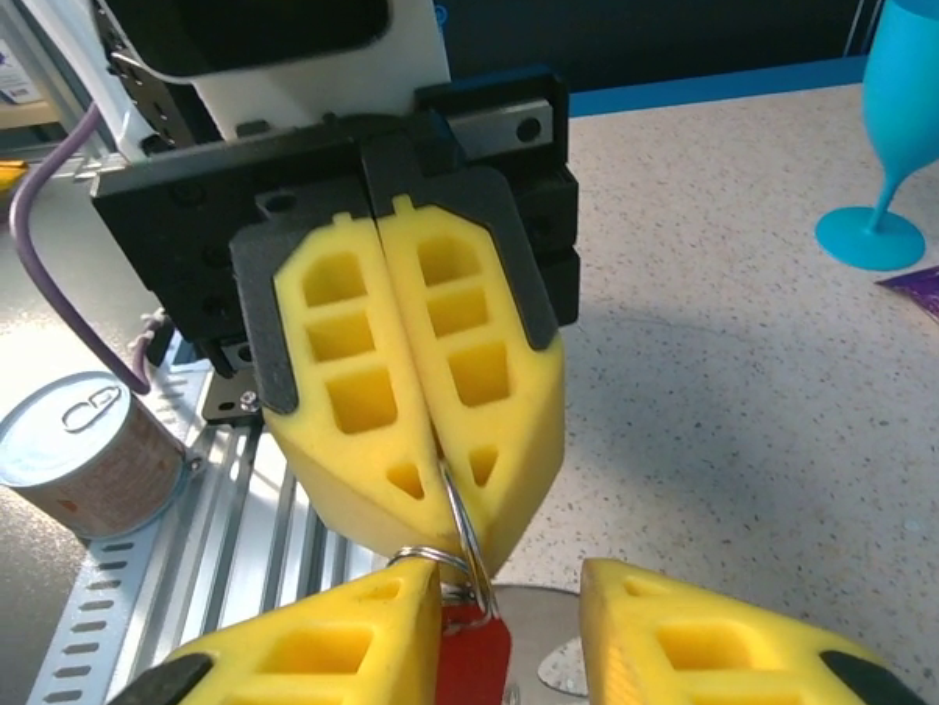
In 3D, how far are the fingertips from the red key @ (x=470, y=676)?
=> 20 millimeters
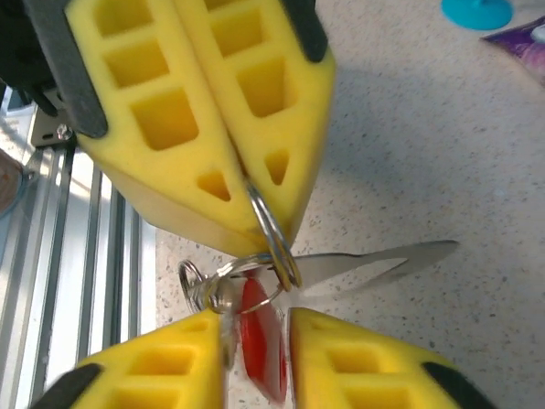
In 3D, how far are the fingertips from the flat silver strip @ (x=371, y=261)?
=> 193 millimeters
